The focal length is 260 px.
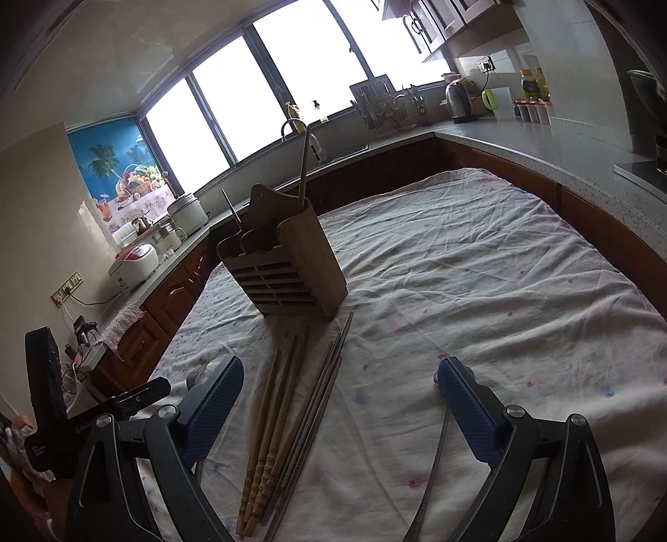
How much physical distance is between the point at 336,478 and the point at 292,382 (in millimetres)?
123

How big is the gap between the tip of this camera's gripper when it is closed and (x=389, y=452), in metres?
0.11

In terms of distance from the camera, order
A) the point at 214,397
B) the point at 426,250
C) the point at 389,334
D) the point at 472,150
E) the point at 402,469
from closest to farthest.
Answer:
1. the point at 214,397
2. the point at 402,469
3. the point at 389,334
4. the point at 426,250
5. the point at 472,150

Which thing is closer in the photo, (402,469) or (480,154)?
(402,469)

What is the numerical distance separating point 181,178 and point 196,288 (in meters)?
1.49

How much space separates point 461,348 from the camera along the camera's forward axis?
21.4 cm

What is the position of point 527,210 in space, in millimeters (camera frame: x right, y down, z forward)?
(302, -121, 318)

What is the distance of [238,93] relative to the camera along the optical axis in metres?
1.56

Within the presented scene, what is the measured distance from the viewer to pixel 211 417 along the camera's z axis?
8.1 cm

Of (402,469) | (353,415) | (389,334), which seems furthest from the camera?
(389,334)

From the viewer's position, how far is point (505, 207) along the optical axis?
35.5 cm

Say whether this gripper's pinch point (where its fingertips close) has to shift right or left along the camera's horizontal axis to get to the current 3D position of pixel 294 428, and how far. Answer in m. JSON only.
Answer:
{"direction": "left", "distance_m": 0.044}

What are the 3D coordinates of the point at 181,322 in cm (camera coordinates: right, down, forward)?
(-80.1, 18.3, 112.4)

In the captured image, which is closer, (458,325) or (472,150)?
(458,325)

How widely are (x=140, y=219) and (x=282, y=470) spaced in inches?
81.76

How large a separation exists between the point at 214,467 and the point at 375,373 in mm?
208

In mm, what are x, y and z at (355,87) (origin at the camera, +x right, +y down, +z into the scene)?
(107, -1284, 1296)

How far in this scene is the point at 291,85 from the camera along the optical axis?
1520mm

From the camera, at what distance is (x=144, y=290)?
37.78 inches

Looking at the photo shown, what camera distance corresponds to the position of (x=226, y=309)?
491 mm

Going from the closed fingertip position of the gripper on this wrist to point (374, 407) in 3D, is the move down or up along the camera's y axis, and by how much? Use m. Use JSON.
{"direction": "down", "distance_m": 0.070}

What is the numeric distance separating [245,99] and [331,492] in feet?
7.74

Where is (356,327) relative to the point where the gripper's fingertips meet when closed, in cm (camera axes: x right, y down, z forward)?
(1.9, 1.3, 17.1)

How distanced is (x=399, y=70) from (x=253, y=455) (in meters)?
2.18

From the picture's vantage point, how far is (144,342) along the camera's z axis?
878mm

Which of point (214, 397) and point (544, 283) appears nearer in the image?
point (214, 397)

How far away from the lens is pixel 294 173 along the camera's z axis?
1.77m
